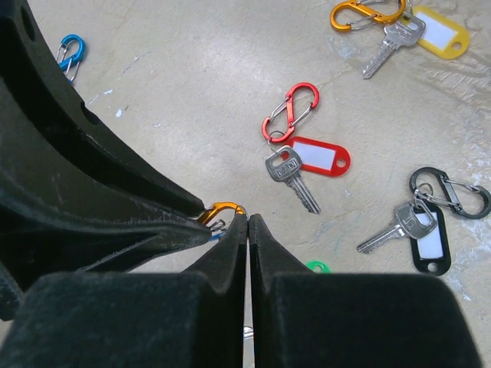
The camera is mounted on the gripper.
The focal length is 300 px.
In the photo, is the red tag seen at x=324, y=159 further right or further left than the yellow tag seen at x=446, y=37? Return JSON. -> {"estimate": "left"}
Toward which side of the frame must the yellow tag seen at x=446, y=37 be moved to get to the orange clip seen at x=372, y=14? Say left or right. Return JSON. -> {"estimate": "left"}
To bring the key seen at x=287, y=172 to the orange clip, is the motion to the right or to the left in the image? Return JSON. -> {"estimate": "right"}
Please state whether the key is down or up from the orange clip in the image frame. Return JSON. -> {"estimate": "down"}
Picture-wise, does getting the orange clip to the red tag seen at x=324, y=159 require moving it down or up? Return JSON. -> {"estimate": "down"}
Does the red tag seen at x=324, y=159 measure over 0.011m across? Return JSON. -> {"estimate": true}
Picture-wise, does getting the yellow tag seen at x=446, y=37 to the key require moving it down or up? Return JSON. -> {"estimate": "down"}
